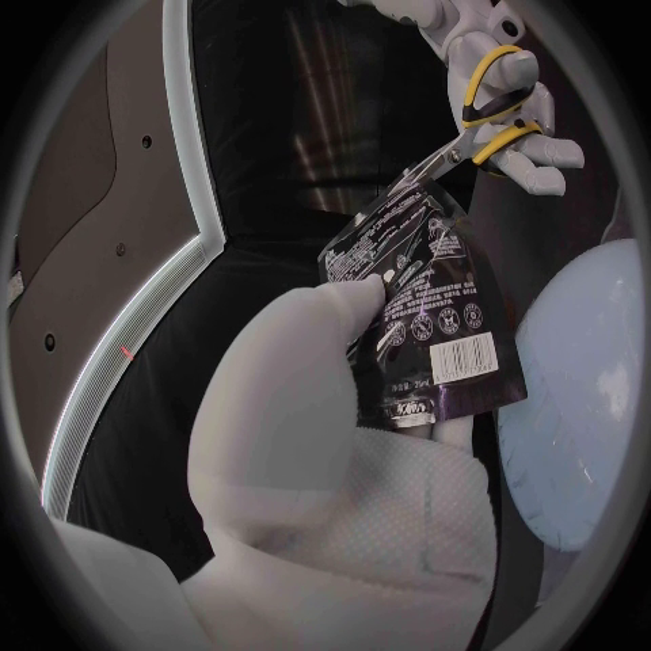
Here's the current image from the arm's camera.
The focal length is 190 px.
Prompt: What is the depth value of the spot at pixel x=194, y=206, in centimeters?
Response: ~105.8 cm

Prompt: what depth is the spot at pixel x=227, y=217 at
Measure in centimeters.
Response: ~130.0 cm

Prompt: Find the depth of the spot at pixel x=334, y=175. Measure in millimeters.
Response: ~947 mm

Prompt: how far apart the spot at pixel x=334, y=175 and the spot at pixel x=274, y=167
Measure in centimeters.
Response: ~39.3 cm

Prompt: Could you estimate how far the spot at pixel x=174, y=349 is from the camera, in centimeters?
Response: ~83.1 cm

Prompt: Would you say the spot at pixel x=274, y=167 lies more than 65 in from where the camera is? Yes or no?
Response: no

